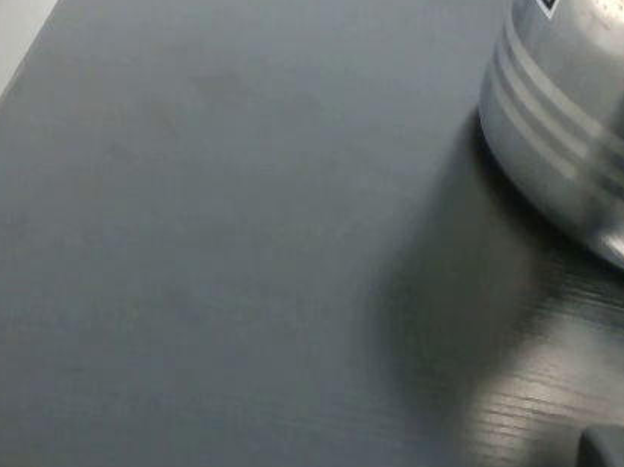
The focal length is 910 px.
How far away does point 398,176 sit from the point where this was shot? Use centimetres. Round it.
37 centimetres

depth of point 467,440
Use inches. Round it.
11 inches

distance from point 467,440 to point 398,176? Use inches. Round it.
5 inches

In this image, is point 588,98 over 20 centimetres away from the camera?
Yes

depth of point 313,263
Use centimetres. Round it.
31 centimetres

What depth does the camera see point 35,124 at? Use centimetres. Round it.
32 centimetres

